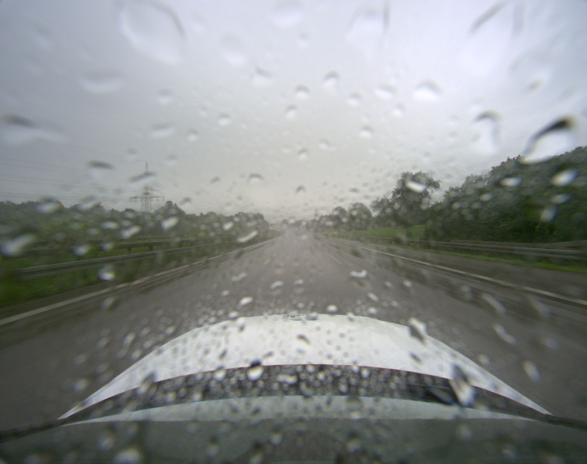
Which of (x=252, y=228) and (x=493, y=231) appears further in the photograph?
(x=252, y=228)

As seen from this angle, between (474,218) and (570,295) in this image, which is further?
(474,218)

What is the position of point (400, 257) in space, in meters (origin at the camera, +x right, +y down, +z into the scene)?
(6.04, 1.52, 12.91)

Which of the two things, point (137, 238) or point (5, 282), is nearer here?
point (5, 282)

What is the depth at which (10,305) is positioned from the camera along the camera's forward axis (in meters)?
4.73

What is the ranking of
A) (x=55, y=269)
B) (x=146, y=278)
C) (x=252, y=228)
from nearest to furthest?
(x=55, y=269), (x=146, y=278), (x=252, y=228)

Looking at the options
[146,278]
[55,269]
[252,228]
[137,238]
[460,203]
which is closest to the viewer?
[55,269]

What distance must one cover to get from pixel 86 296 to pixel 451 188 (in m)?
23.1

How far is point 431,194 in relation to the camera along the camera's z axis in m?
56.2

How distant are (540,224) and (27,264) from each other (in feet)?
66.9

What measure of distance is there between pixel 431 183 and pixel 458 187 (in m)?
42.1

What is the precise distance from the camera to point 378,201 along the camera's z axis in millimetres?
60539

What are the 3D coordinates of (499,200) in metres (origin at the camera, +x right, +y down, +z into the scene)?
(13.05, -1.95, 14.22)

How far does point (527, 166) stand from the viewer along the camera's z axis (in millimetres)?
44686

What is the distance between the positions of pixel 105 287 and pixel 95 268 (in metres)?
0.70

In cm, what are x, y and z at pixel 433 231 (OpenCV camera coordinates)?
(1271, 5, 2060)

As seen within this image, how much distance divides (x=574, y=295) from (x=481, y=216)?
39.5 feet

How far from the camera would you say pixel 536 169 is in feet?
137

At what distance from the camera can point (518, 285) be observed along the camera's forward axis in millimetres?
5989

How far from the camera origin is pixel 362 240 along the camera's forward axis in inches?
1306

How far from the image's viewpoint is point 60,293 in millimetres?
5654

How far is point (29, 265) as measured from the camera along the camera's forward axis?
217 inches

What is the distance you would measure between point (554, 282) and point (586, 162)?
72.4m
